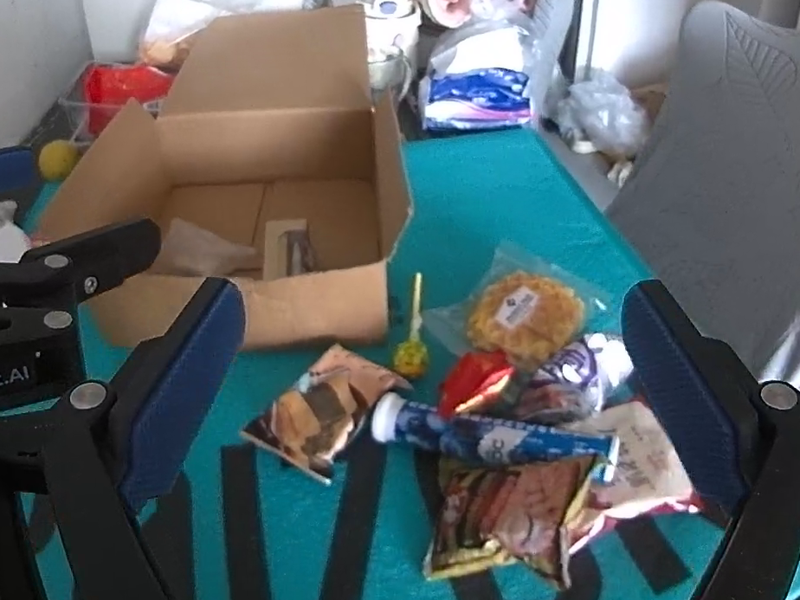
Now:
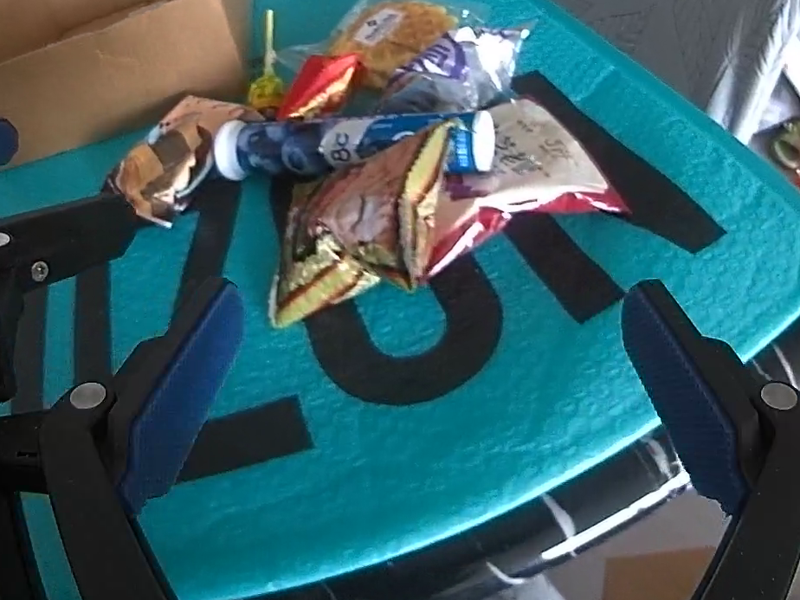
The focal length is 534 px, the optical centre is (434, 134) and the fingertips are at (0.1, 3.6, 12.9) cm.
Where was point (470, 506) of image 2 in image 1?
out of view
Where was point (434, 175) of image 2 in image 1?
[582, 504]
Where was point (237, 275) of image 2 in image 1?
[389, 532]
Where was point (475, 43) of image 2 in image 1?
[604, 350]
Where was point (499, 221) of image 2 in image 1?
[613, 522]
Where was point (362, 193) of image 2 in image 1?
[527, 512]
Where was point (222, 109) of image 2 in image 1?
[373, 372]
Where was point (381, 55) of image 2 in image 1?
[518, 340]
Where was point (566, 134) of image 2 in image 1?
[667, 442]
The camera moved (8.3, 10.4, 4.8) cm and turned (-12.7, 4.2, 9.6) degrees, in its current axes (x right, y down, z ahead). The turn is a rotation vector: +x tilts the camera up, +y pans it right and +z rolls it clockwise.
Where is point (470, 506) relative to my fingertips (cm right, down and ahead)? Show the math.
In image 1: out of view, so can't triangulate
Depth by eye ≈ 14.7 cm
Right of the camera ≈ 1.2 cm
Down from the camera ≈ 12.5 cm
From the fingertips = (right, down, depth) - fingertips = (1.2, 12.5, 14.7) - (0.1, 3.6, 12.9) = (1.1, 8.9, 1.8) cm
Would closing now pinch that exact spot? no
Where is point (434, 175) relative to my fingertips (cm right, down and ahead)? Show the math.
In image 1: (582, 504)
Lens distortion: too large to triangulate
Depth by eye ≈ 20.4 cm
Right of the camera = (x - centre x) * depth / focal length = (434 - 434) * 20.4 / 534 = 0.0 cm
Down from the camera = (y - centre y) * depth / focal length = (175 - 134) * 20.4 / 534 = 1.6 cm
From the fingertips = (right, down, depth) - fingertips = (0.0, 1.6, 20.4) - (0.1, 3.6, 12.9) = (-0.1, -2.0, 7.5) cm
Would closing now pinch that exact spot? no
